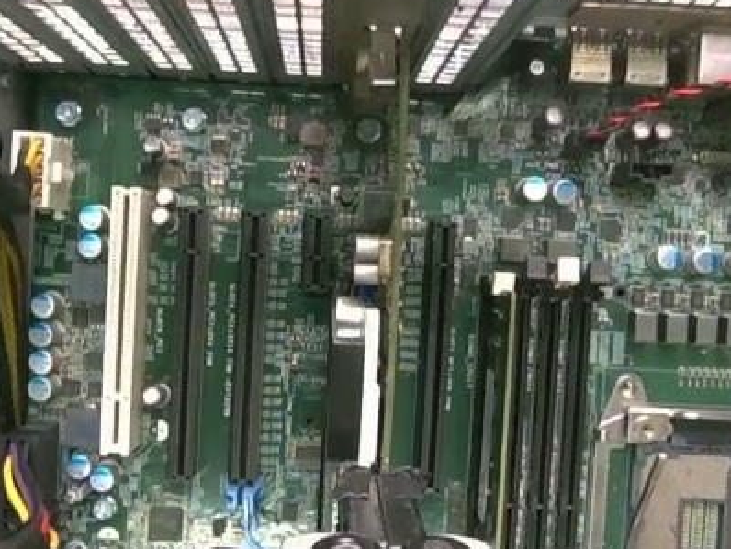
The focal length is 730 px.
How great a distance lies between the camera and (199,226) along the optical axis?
0.237 meters

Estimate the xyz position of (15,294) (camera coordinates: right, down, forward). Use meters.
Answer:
(-0.111, 0.006, 0.224)

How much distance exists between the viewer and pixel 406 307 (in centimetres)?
24.3

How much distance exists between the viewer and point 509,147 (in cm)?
24.6

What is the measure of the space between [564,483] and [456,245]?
8.9 centimetres

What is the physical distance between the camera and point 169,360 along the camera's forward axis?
0.240 meters

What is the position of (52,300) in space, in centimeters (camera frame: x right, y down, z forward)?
(-10.2, 0.8, 23.1)

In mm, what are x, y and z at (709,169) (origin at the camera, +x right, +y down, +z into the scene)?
(117, -36, 250)

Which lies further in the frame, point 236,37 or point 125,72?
point 125,72

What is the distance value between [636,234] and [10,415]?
0.713 feet

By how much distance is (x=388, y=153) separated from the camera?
24.4cm

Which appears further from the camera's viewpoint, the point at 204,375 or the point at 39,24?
the point at 204,375

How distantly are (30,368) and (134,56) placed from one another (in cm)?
10.7

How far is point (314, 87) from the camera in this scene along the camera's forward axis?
0.793ft

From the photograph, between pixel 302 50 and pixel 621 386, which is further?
pixel 621 386

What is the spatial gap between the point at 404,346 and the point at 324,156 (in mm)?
69

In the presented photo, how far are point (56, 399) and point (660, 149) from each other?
22.0 centimetres

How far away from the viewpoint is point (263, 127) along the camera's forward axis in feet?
0.792

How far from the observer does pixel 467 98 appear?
245 millimetres

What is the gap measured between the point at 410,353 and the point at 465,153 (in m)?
0.070

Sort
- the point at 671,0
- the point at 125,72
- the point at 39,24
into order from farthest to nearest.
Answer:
the point at 125,72
the point at 671,0
the point at 39,24

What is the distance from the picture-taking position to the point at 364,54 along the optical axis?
0.616 ft

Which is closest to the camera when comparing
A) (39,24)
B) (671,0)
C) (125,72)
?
(39,24)
